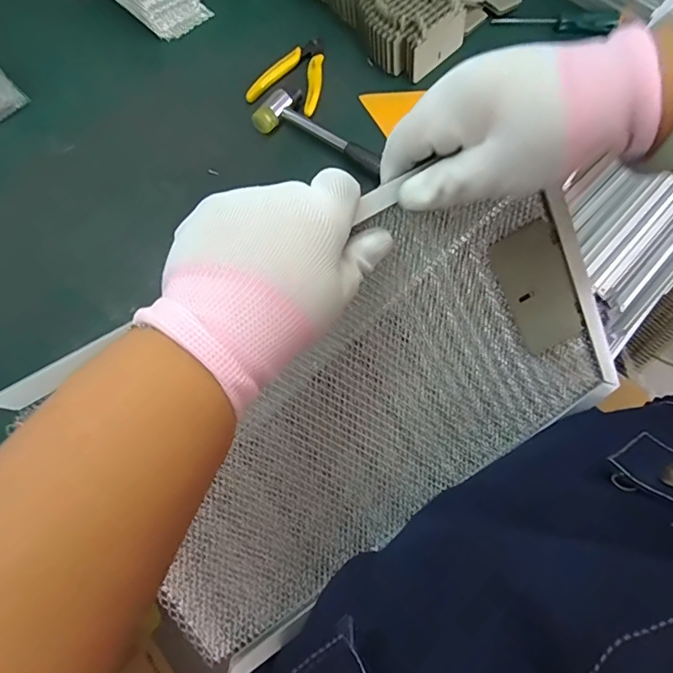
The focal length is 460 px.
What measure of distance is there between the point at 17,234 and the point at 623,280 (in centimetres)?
68.9

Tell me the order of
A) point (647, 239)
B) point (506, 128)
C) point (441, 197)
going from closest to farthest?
point (506, 128), point (441, 197), point (647, 239)

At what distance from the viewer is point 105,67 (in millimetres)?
544

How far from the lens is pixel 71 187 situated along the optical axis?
536 mm

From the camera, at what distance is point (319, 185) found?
0.768 feet

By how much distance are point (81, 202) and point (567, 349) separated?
53.4 centimetres

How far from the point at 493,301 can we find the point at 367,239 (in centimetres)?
11.0

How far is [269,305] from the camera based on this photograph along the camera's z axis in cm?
20.1

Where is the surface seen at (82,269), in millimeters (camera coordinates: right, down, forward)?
(-290, -77, 527)

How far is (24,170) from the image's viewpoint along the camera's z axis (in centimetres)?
52.2

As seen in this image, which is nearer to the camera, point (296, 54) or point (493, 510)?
point (493, 510)

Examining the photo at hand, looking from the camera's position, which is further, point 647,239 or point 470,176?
point 647,239

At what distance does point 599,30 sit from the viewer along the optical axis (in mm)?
517

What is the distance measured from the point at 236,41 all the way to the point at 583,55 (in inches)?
18.68

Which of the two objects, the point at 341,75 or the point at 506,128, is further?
the point at 341,75

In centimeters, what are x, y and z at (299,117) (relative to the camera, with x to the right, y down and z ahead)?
(-3.9, -23.0, 48.6)

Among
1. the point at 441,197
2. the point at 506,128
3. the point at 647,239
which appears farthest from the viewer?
the point at 647,239

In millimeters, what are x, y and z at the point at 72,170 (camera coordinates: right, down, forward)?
(-307, -194, 538)

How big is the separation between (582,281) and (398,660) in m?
0.248

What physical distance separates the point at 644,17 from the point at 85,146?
0.647m

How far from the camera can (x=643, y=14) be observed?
50.7 centimetres

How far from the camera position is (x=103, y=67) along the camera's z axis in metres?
0.544

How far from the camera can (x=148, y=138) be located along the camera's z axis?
1.826ft
